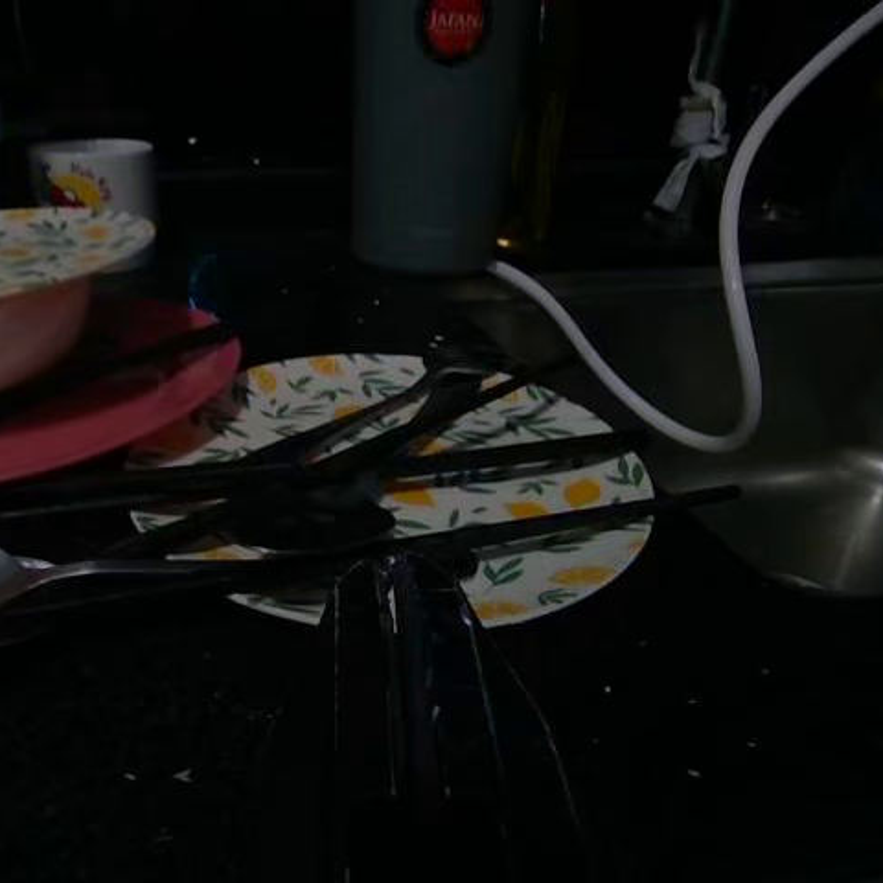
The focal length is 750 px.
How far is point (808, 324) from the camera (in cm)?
64.7
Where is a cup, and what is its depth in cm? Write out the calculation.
Location: (96, 173)
Opposite edges: (34, 180), (153, 180)
Apparent size = 153 - 34 = 119 px
True size ≈ 7.7 cm
Depth = focal length × true size / apparent size = 750 × 7.7 / 119 = 48.5 cm
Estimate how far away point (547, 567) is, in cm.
23.3
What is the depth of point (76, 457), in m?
0.260
